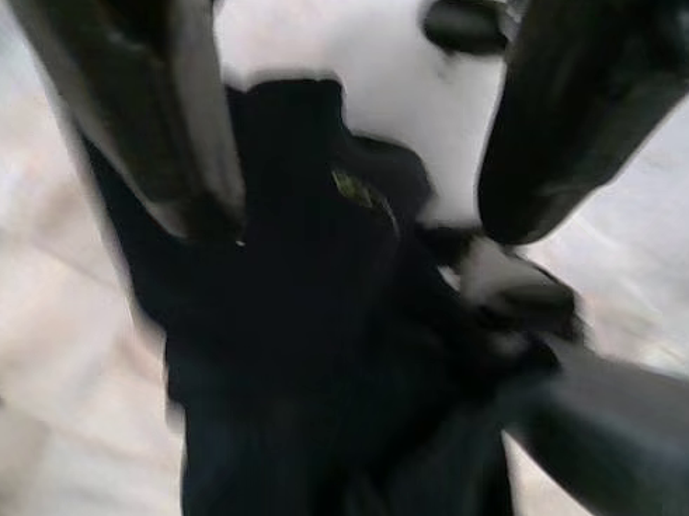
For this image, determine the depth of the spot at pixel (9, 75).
~71 cm
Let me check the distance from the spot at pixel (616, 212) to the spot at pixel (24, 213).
~82 cm
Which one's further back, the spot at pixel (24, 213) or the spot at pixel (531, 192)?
the spot at pixel (24, 213)
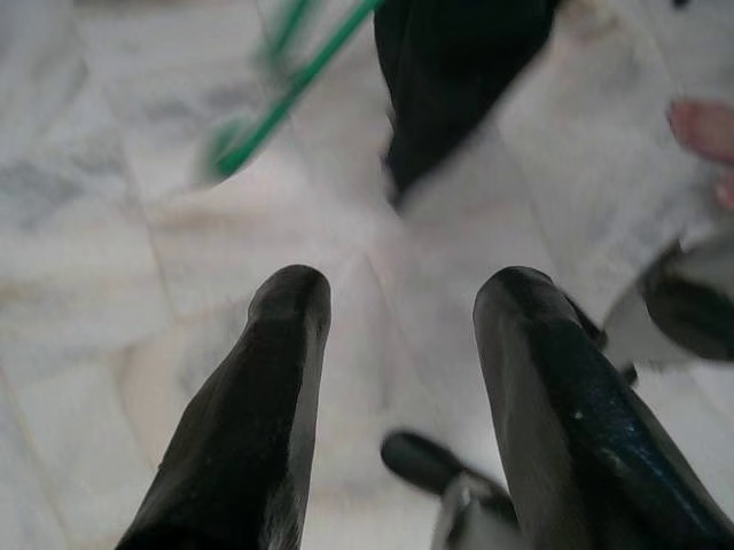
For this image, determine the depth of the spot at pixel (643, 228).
~71 cm
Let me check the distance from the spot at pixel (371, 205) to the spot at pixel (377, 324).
~19 cm
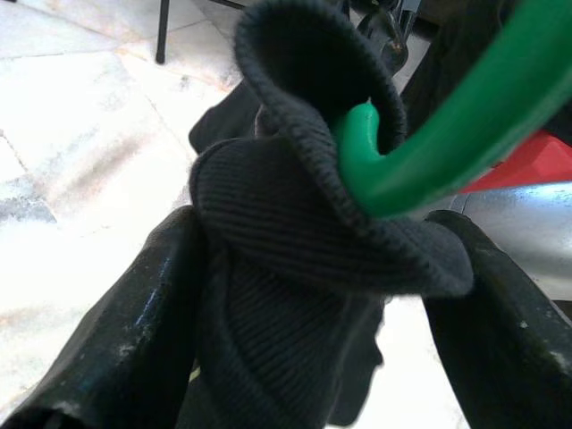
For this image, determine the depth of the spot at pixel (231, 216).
~7 cm
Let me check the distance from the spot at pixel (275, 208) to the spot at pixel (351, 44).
~3 cm
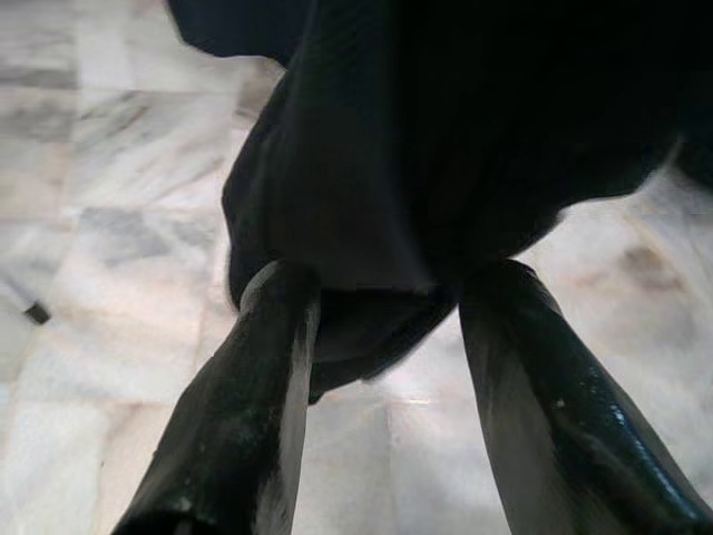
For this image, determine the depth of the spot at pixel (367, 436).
~68 cm
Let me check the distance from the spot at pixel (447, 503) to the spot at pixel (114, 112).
~97 cm
